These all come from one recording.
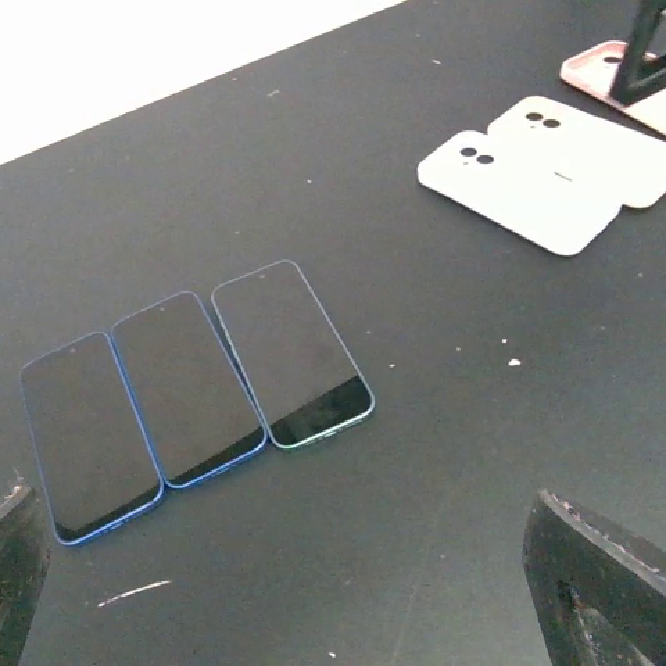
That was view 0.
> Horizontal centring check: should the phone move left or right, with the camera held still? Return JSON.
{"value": "right"}
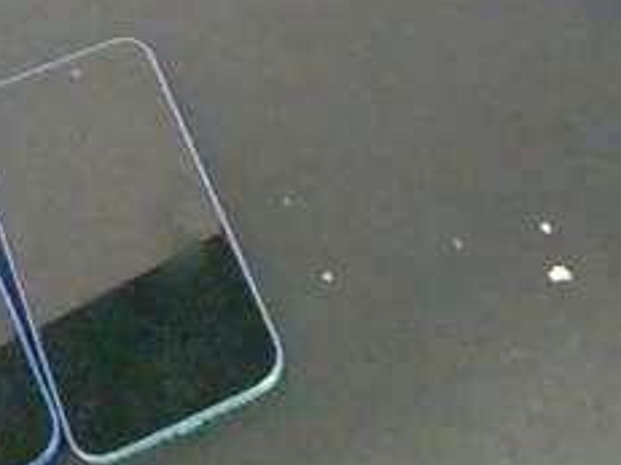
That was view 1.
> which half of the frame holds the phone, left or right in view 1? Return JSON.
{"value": "left"}
